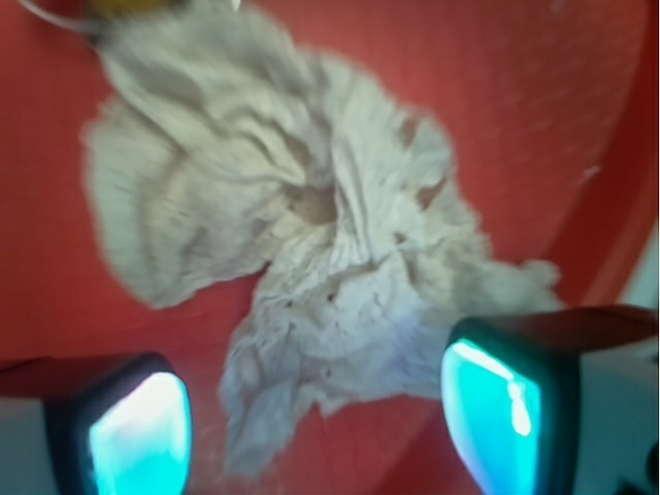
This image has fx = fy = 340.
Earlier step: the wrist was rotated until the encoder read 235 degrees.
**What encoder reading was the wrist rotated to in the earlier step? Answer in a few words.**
235 degrees

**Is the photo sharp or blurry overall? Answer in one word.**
Blurry

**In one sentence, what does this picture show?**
A crumpled, whitish piece of tissue or cloth with small holes lies on a red surface, between two gripper fingertips with glowing blue-green faces.

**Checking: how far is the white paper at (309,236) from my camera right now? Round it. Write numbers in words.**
three inches

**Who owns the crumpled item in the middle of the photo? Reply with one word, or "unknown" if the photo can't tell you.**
Unknown

